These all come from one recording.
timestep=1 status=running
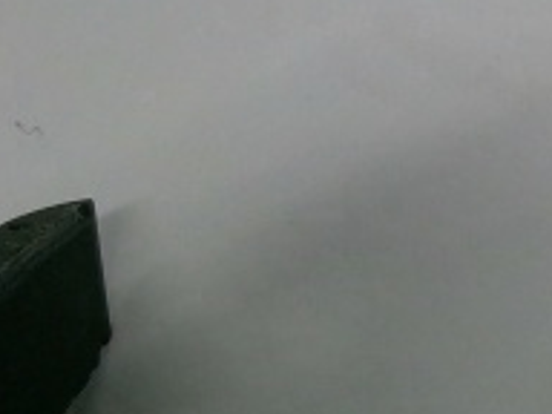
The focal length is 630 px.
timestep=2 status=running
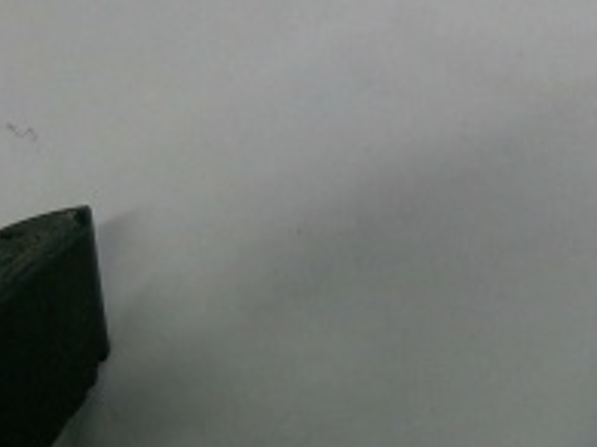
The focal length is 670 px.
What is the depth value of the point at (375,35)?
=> 123 mm from the camera.
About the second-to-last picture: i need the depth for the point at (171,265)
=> Its depth is about 110 mm.
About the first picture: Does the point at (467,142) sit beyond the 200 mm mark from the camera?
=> no
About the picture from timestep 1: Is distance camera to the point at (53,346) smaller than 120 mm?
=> yes
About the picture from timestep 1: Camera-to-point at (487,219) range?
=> 105 mm, roughly.
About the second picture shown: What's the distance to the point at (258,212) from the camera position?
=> About 112 mm from the camera.
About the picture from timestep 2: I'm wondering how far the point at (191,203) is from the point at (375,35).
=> About 46 mm.
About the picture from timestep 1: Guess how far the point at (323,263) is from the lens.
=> About 106 mm.
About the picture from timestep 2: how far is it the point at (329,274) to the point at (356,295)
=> 6 mm or so.
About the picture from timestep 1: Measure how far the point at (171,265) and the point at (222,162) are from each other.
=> approx 21 mm
